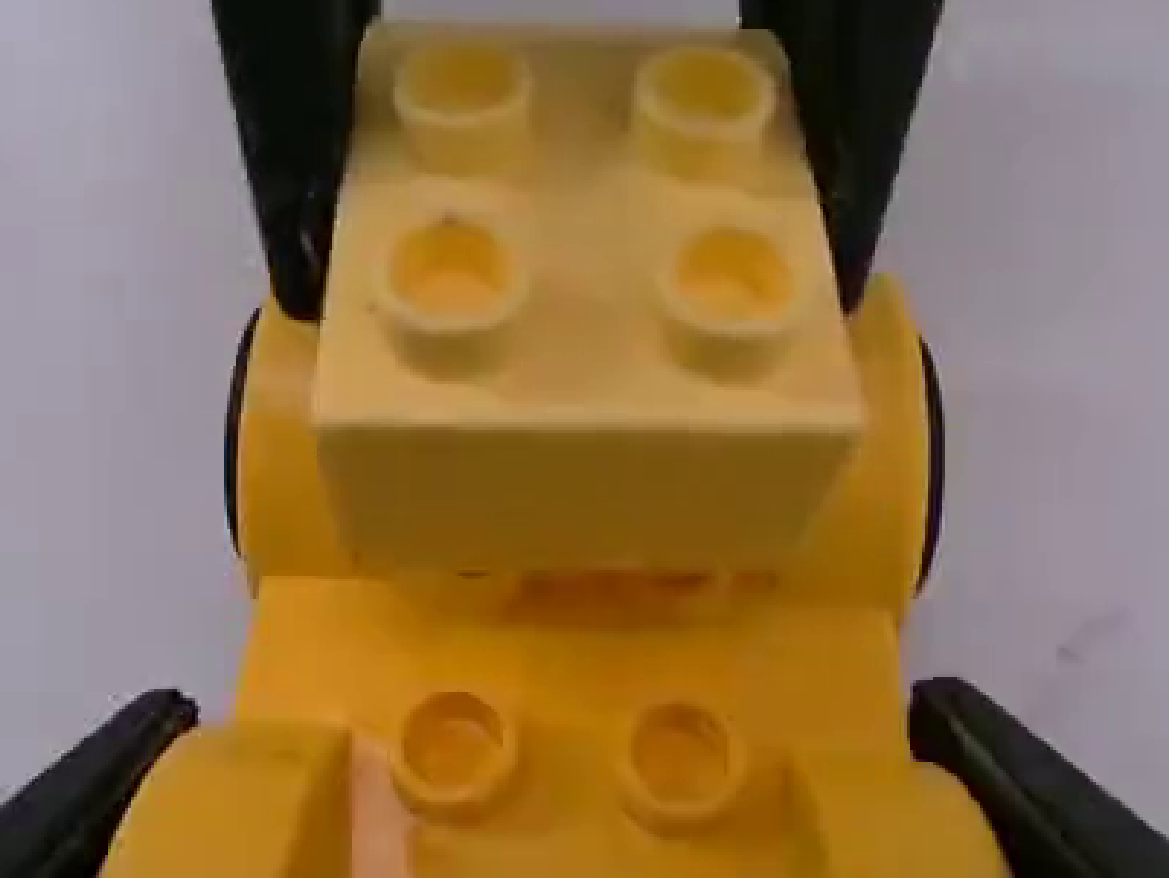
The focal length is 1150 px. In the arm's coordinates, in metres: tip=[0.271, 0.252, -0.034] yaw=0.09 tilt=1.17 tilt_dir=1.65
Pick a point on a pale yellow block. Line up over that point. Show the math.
Pale yellow block: pixel (591, 484)
Spot straight below the gripper: (561, 751)
Error right in the picture ~ 0.001 m
Error up in the picture ~ 0.003 m
Picture right, in the arm's axes = (cos(yaw), sin(yaw)) = (cos(0.09), sin(0.09)) = (0.996, 0.090)
Picture up, in the arm's axes = (-sin(yaw), cos(yaw)) = (-0.090, 0.996)
Move = error right * picture right + error up * picture up = 0.001 * (0.996, 0.090) + 0.003 * (-0.090, 0.996) = (0.001, 0.003) m
New position = tip + move = (0.271, 0.252) + (0.001, 0.003) = (0.272, 0.255) m
Length of the move = sqrt(0.001**2 + 0.003**2) = 0.003 m
Lined up before the move (within 0.02 m)? 0.003 < 0.02, so yes
